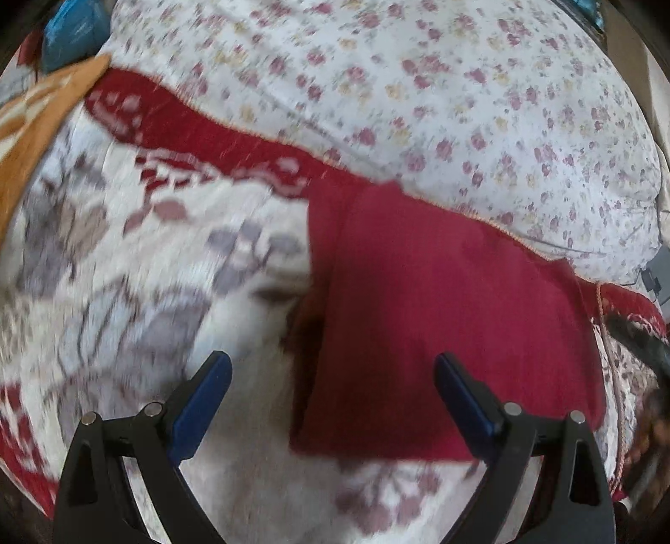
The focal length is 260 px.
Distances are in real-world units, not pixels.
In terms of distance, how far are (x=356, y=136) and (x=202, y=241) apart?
25.2cm

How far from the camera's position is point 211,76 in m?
0.271

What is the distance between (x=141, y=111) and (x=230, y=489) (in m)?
0.393

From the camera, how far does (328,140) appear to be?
1.064 feet

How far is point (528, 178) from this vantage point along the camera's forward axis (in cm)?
31.8

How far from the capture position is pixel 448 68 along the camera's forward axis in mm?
263

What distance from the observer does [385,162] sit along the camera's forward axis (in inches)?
13.10

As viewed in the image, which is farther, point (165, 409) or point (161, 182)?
point (161, 182)

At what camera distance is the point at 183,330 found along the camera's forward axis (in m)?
0.129

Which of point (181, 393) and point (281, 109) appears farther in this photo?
point (281, 109)

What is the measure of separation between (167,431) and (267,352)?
0.294ft

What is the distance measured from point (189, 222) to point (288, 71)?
25.1cm

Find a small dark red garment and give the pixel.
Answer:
(443,318)

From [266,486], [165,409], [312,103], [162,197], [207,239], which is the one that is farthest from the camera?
[312,103]

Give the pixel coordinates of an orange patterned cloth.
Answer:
[35, 123]

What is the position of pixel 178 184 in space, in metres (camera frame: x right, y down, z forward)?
(-0.167, -0.096, 0.233)

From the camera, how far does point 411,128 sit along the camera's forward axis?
1.001ft

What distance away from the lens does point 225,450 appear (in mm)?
105

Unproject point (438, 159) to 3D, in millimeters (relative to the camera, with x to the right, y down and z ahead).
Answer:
(145, -159, 323)
